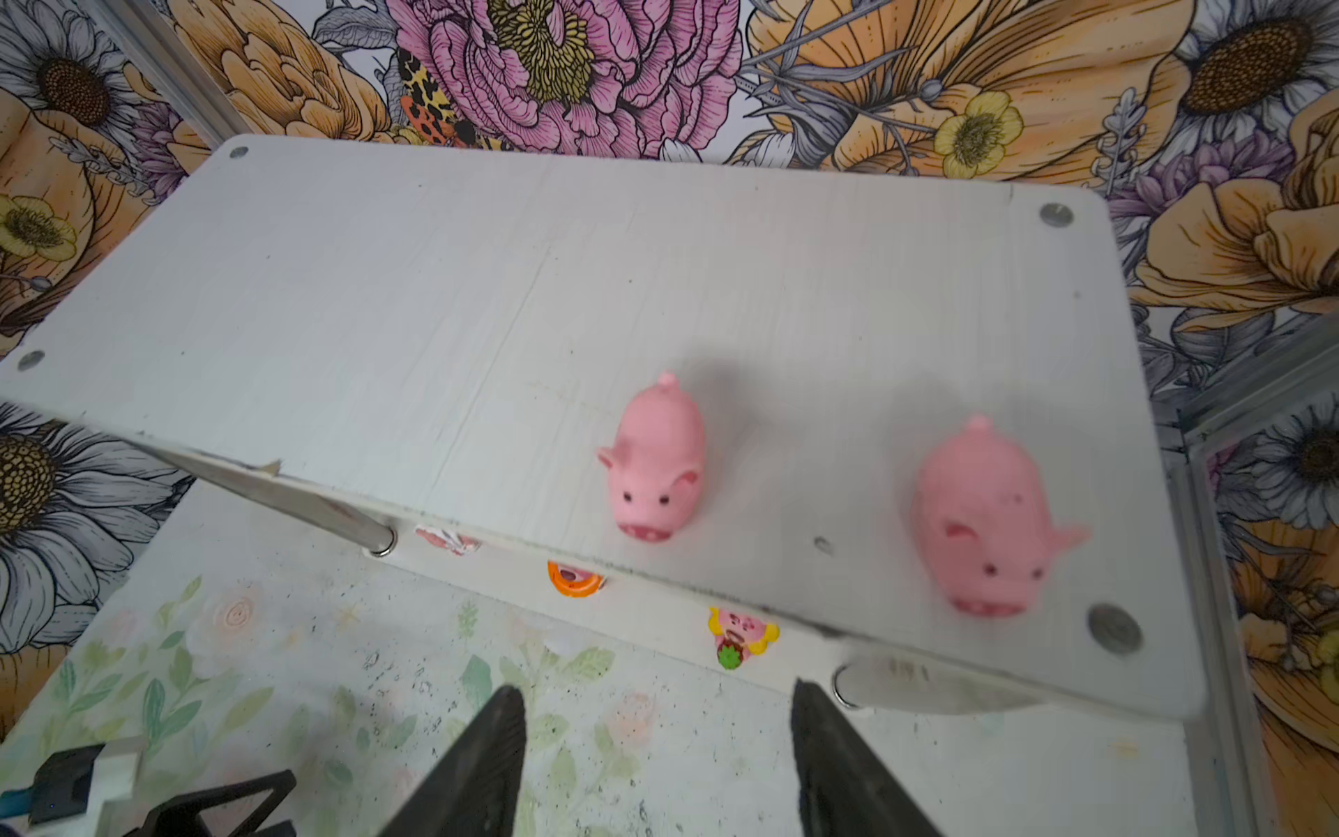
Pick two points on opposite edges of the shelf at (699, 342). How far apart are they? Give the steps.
Physical size ≈ 50.0 cm
Opposite edges: (167, 200), (1162, 467)
Apparent size = √((1162 − 167)² + (467 − 200)²) = 1030 px
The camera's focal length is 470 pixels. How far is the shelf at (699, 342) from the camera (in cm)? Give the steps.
Distance = focal length × physical size ÷ apparent size = 470 × 50.0 ÷ 1030 = 22.8 cm
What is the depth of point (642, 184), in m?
0.241
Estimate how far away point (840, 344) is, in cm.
18.2
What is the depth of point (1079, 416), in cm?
15.8
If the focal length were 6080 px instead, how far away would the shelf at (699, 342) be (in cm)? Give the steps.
Distance = focal length × physical size ÷ apparent size = 6080 × 50.0 ÷ 1030 = 295.1 cm
